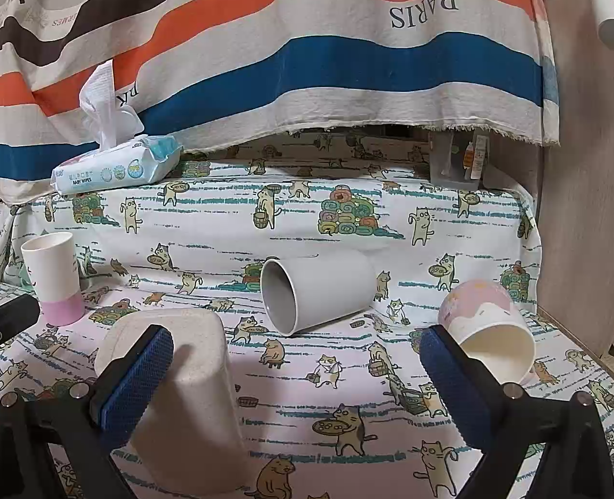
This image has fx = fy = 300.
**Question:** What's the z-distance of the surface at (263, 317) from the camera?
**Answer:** In camera coordinates, the surface at (263, 317) has a depth of 33.8 centimetres.

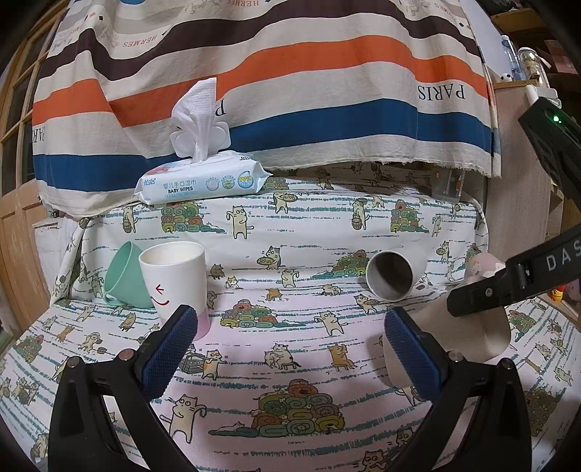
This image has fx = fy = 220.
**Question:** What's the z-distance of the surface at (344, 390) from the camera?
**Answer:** In camera coordinates, the surface at (344, 390) has a depth of 17.2 centimetres.

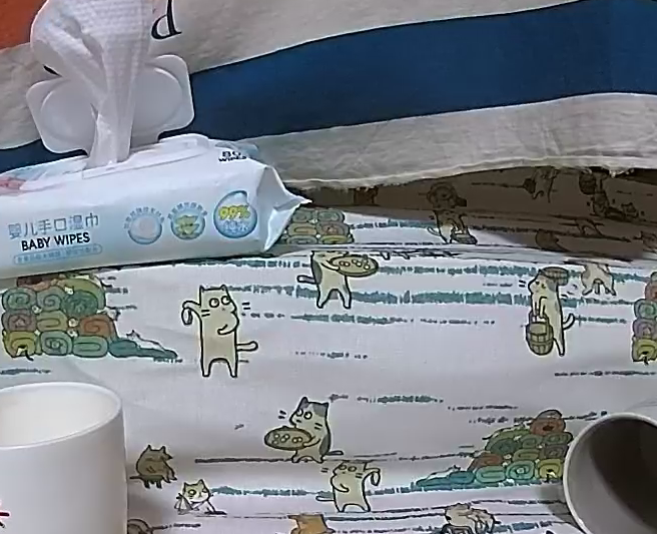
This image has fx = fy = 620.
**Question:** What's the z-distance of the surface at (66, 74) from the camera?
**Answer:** In camera coordinates, the surface at (66, 74) has a depth of 33.3 centimetres.

